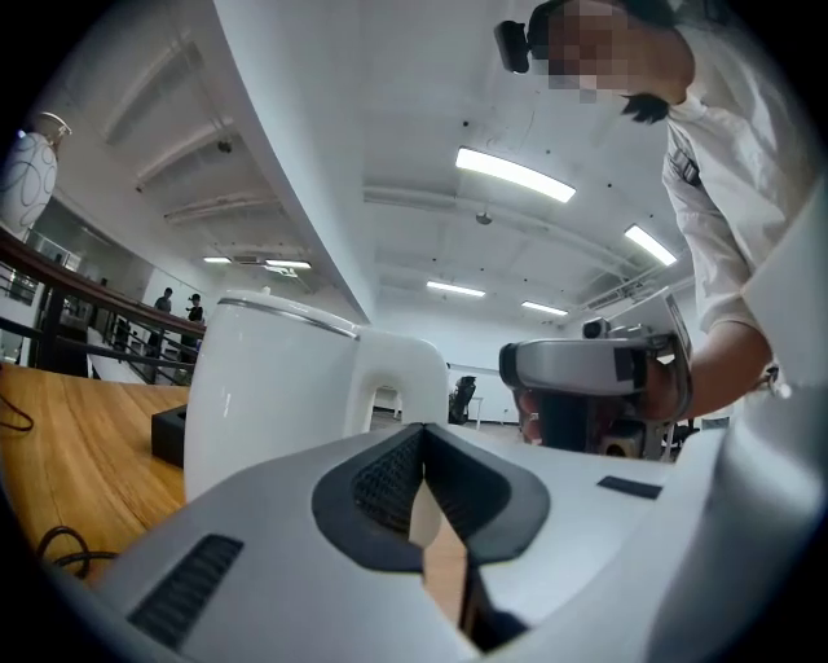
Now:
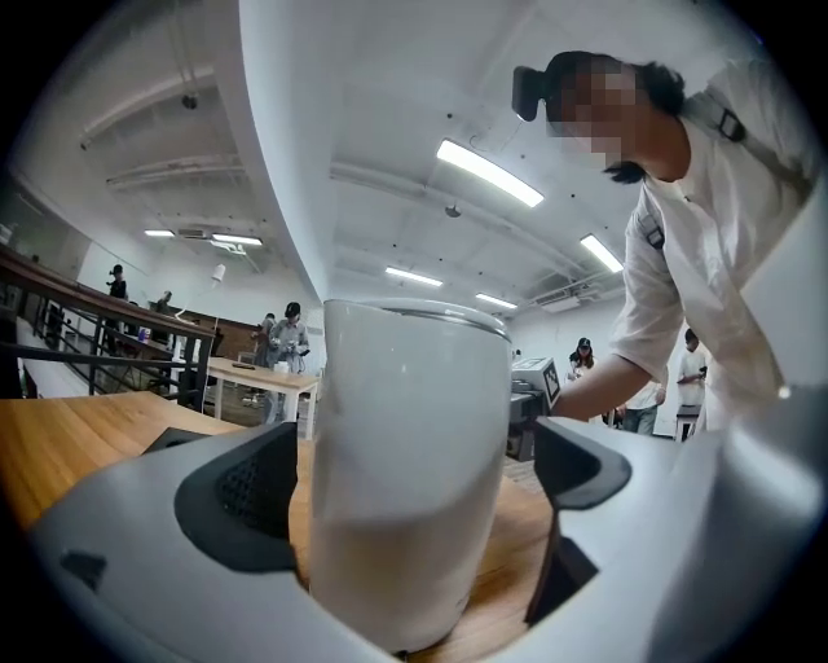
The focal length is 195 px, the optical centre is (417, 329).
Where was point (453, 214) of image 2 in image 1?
[484, 221]
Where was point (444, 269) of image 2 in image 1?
[486, 279]
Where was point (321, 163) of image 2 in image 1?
[353, 189]
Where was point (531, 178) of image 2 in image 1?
[559, 172]
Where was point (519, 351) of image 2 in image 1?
hidden
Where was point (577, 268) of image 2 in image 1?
[628, 265]
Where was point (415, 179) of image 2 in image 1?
[445, 192]
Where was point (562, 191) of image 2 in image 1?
[596, 181]
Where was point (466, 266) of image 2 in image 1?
[508, 273]
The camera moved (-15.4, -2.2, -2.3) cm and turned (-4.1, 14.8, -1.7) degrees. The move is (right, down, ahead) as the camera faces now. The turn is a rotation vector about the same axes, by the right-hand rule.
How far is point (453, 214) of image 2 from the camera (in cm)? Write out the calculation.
Match in image 1: (484, 221)
Lens distortion: too large to triangulate
Depth ≈ 215.0 cm
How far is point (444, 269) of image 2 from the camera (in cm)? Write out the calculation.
Match in image 1: (486, 279)
Lens distortion: small
With the camera's turn undone = (486, 279) rotated by (4.1, -14.8, 1.7) degrees = (435, 268)
Disparity in x = 435 − 444 = -9 px, too small to triangulate
Depth ≈ 456.3 cm
